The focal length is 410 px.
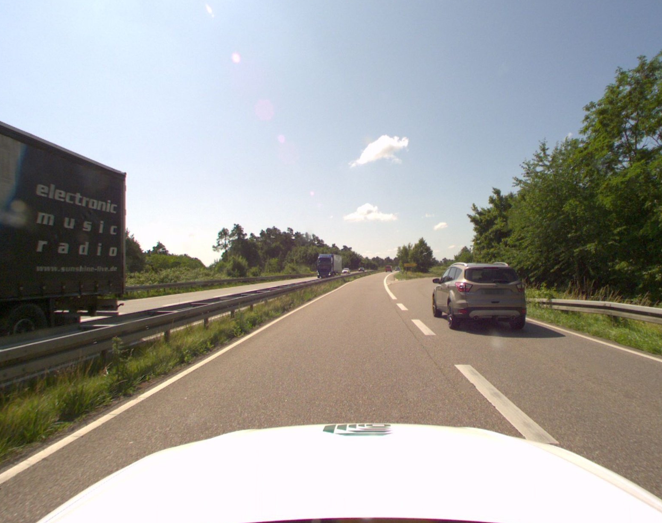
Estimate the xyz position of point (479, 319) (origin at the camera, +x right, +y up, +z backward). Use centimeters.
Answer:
(335, -128, -908)

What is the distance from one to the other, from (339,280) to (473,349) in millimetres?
34773

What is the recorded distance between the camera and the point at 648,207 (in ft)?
65.5

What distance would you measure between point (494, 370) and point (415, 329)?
4273 mm

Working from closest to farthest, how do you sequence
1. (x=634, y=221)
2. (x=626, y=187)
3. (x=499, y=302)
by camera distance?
1. (x=499, y=302)
2. (x=626, y=187)
3. (x=634, y=221)

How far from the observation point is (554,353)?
7248mm

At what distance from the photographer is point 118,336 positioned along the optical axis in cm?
578

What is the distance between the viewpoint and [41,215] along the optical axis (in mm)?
7906

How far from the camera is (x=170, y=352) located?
7.42m

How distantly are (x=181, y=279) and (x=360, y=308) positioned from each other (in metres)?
21.0

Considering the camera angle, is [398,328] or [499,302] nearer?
[499,302]

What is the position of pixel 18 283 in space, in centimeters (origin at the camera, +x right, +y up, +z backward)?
(-532, -39, -738)

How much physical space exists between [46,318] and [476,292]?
8794 mm

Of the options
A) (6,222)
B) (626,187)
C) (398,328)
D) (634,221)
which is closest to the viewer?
(6,222)

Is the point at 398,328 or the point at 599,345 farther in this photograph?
the point at 398,328

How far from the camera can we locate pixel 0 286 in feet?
23.1

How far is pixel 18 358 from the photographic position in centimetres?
440

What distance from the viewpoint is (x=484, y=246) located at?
33.1m

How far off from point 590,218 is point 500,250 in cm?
771

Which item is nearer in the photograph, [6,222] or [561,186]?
[6,222]

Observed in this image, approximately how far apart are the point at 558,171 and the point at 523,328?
1720 centimetres

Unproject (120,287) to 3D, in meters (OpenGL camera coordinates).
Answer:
(-5.08, -0.64, -10.34)

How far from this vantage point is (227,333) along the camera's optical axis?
377 inches
